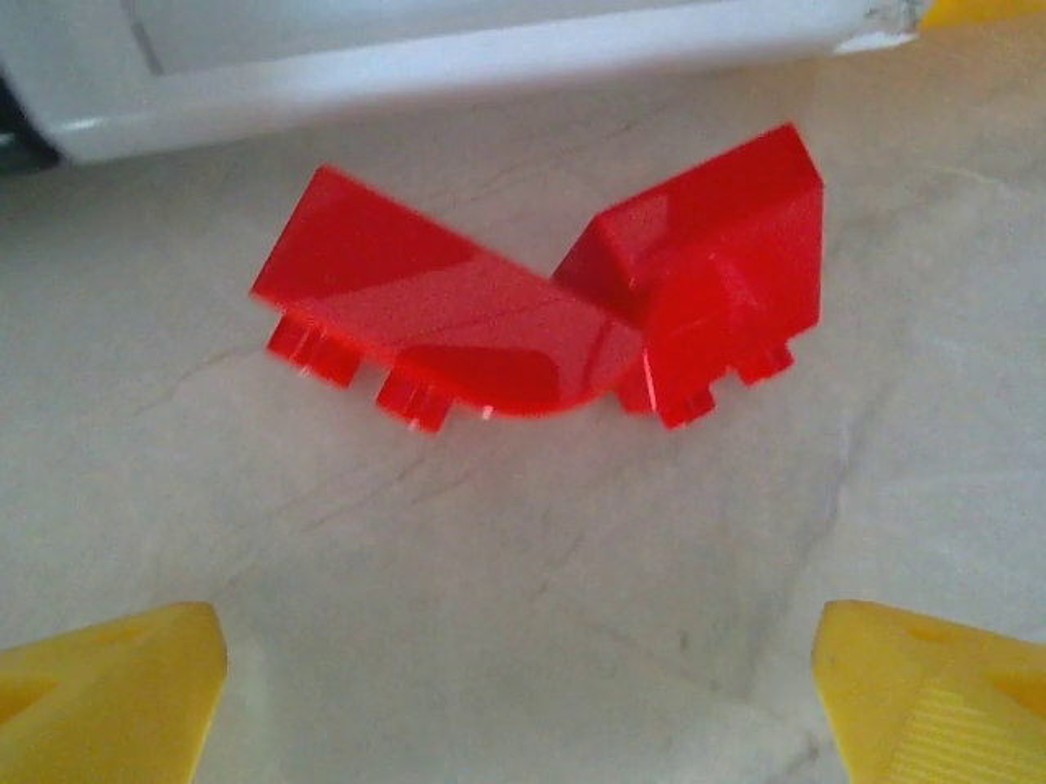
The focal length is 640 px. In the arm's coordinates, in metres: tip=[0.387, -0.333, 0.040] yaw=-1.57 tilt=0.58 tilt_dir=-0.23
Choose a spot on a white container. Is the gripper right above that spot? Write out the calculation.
White container: pixel (491, 57)
Going straight down, the gripper lands at: (504, 611)
Gap right in the image: about -0.006 m
Gap up in the image: about 0.076 m
Image right, in the arm's axes = (cos(yaw), sin(yaw)) = (cos(-1.57), sin(-1.57)) = (0.001, -1.000)
Image up, in the arm's axes = (-sin(yaw), cos(yaw)) = (1.000, 0.001)
Move = gap right * image right + gap up * image up = -0.006 * (0.001, -1.000) + 0.076 * (1.000, 0.001) = (0.076, 0.006) m
New position = tip + move = (0.387, -0.333) + (0.076, 0.006) = (0.463, -0.327) m
Distance to move = sqrt(0.076^2 + 0.006^2) = 0.076 m
Lined up (within 0.02 m)? 0.076 >= 0.02, so no
